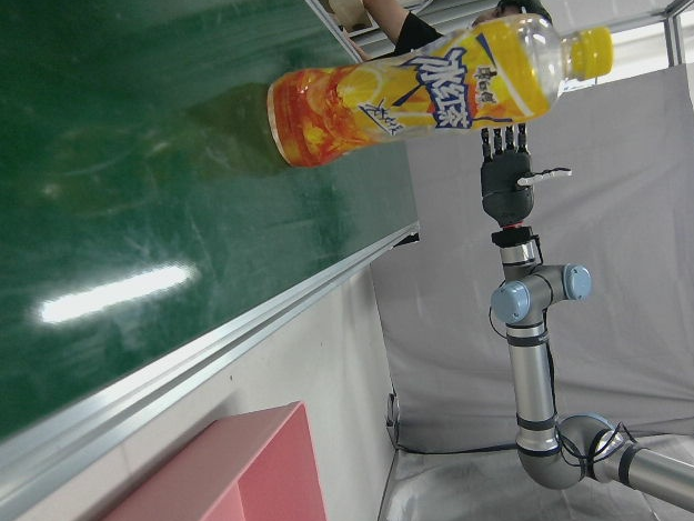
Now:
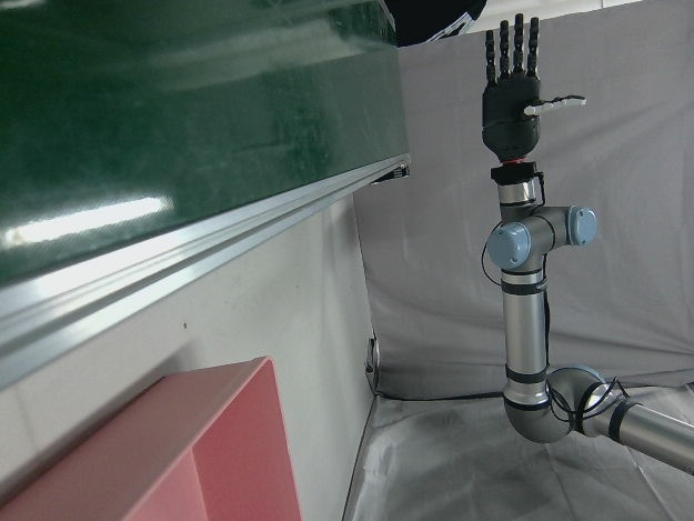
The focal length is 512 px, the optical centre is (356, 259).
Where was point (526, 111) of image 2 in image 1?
[520, 182]
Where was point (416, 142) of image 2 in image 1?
[425, 209]
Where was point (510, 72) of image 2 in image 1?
[503, 149]
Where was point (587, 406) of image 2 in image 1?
[596, 450]
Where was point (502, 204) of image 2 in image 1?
[504, 264]
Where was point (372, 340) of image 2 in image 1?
[392, 395]
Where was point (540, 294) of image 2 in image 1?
[542, 346]
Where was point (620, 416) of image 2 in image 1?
[628, 460]
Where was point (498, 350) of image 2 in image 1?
[512, 402]
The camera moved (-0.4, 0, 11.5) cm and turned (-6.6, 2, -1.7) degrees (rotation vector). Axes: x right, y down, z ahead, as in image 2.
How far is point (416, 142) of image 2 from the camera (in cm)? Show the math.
In image 1: (425, 209)
Lens distortion: small
Corrected for the turn = (425, 209) rotated by (6.6, -2, 1.7) degrees = (410, 151)
Shift in y = 151 - 142 = 9 px, too small to triangulate
Estimated depth ~ 139.4 cm
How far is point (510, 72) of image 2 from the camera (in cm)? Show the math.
In image 1: (503, 149)
Lens distortion: small
Corrected for the turn = (503, 149) rotated by (6.6, -2, 1.7) degrees = (492, 91)
Shift in y = 91 - 72 = 19 px
Pixels from centre = 91 - 259 = -168 px
Depth = (focal length * move down - pixels from centre * move ahead) / shift = (512 * 0 - (-168) * 11.5) / 19 = (0 - (-1932)) / 19 = 1932 / 19 = 101.7 cm
